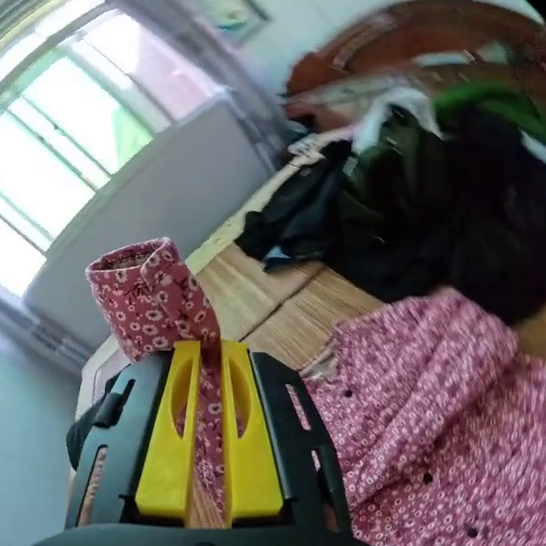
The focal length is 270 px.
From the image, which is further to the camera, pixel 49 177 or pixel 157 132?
pixel 157 132

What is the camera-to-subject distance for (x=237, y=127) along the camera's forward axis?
2360mm

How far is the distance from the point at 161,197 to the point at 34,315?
62.51 inches

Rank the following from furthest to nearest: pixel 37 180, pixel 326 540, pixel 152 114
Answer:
1. pixel 152 114
2. pixel 37 180
3. pixel 326 540

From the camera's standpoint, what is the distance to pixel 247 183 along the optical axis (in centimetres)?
255.5

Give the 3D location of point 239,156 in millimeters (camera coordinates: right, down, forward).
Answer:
(-257, -1095, 2446)

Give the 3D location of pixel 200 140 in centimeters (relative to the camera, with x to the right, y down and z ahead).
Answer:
(-56.9, -120.5, 224.0)

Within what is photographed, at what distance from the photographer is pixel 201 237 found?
7.964ft

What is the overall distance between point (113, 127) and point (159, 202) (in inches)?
31.32

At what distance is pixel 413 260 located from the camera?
0.647 m

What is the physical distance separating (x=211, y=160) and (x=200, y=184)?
0.250 m

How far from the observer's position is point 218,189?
2432 millimetres

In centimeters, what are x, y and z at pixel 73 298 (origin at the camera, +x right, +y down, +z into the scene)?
(-178.7, 13.5, 196.8)

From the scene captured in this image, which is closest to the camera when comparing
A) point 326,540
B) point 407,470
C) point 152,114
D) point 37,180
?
point 326,540

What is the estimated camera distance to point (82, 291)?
78.94 inches

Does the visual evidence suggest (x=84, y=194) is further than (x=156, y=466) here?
Yes

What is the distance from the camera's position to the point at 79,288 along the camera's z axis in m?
1.985

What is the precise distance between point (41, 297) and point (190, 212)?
158.9 centimetres

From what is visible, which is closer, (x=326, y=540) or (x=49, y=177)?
(x=326, y=540)

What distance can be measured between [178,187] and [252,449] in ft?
8.085

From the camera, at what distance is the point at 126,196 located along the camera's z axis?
204.5 centimetres

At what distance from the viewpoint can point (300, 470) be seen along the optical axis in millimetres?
61
